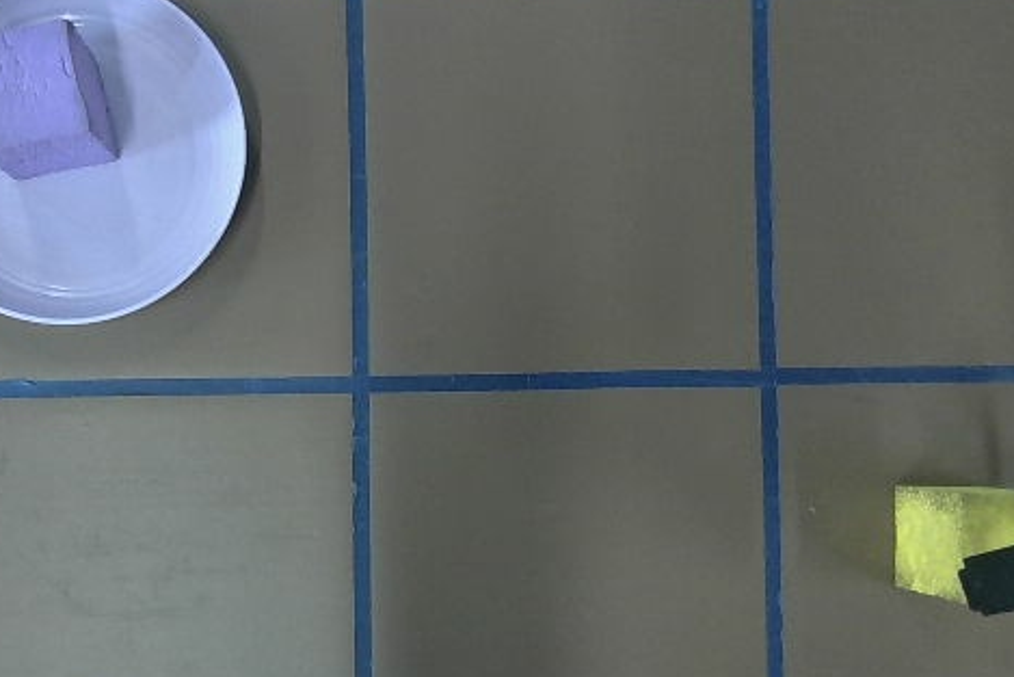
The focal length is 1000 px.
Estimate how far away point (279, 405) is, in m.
0.58
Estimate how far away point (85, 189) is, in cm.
57.7
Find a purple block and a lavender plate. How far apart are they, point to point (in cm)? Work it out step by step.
Purple block: pixel (39, 100), depth ~ 51.9 cm
Lavender plate: pixel (141, 245), depth ~ 57.6 cm
Difference in the image plane ~ 8.0 cm
Depth difference = 57.6 - 51.9 = 5.7 cm
Distance = sqrt(difference in the image plane**2 + depth difference**2) = sqrt(8.0**2 + 5.7**2) = 9.8 cm
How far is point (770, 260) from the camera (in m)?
0.59
